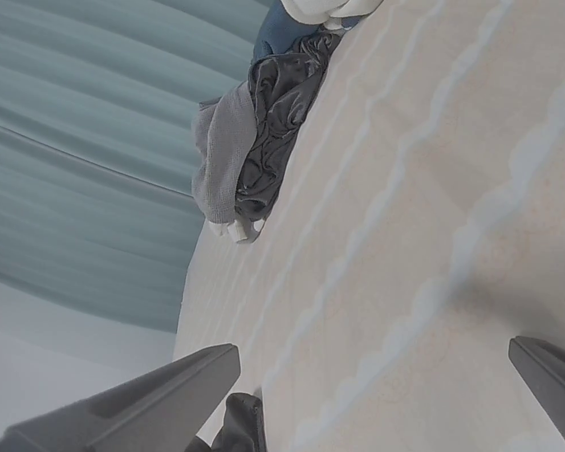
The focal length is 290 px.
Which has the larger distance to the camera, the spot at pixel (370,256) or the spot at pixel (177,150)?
spot at pixel (177,150)

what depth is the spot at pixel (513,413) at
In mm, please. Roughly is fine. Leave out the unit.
72

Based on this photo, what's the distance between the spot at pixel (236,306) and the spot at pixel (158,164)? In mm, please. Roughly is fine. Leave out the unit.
1557

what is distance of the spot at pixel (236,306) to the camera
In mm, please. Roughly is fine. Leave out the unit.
470

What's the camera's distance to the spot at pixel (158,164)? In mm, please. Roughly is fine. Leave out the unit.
1782

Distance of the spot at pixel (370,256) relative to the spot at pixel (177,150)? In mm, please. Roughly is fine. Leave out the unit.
1760

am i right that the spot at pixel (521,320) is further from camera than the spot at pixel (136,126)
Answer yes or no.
No.

